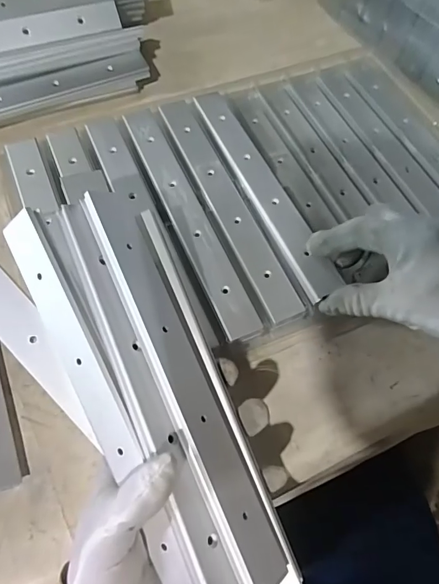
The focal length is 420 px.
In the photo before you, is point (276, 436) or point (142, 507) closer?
point (142, 507)

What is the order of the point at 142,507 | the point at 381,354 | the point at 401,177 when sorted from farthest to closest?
1. the point at 401,177
2. the point at 381,354
3. the point at 142,507

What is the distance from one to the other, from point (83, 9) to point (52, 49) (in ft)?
0.186

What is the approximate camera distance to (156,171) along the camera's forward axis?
0.391m

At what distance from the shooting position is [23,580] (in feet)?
0.919

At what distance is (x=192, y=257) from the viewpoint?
1.169 ft

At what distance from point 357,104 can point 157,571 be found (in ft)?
1.537

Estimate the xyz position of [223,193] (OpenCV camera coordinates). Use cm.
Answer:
(0.3, -9.1, 38.6)

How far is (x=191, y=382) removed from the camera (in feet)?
0.863

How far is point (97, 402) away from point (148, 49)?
1.416 feet

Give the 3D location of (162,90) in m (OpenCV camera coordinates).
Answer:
(-0.065, -0.231, 0.480)

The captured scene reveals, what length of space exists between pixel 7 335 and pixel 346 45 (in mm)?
513

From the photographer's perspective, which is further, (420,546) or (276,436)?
(420,546)

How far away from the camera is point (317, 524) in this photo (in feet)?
1.682

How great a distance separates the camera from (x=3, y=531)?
0.290 meters

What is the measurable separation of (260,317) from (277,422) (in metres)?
0.085

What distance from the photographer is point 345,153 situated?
16.92 inches

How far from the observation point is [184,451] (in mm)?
249

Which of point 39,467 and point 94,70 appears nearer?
point 39,467

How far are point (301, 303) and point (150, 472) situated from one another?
0.595 feet

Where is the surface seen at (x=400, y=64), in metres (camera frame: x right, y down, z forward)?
(0.220, -0.276, 0.508)

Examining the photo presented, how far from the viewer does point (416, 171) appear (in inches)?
16.69

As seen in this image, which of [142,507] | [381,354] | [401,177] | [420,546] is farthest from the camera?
[420,546]
